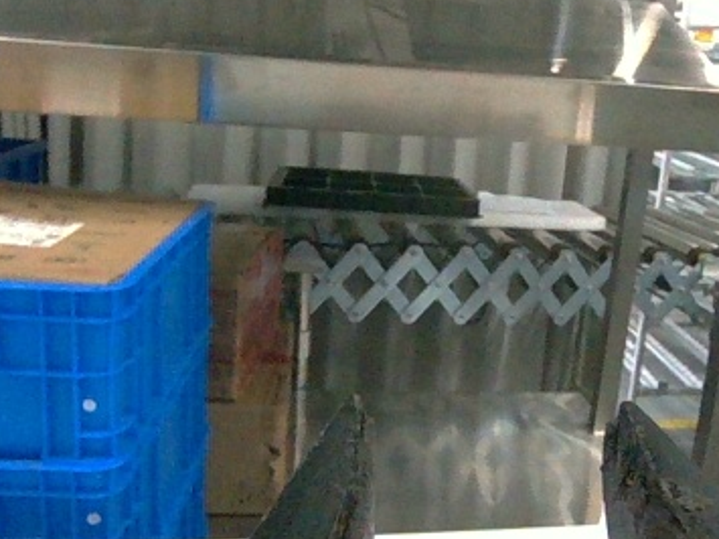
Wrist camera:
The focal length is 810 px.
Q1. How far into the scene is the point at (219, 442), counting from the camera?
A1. It's 45.5 inches away.

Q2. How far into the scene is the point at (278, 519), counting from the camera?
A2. It's 3.1 inches away.

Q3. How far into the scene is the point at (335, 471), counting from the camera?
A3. It's 3.3 inches away.

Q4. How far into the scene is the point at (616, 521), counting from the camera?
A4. It's 3.6 inches away.

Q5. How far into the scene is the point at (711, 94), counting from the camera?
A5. It's 37.4 inches away.

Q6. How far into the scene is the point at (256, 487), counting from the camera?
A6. It's 46.3 inches away.

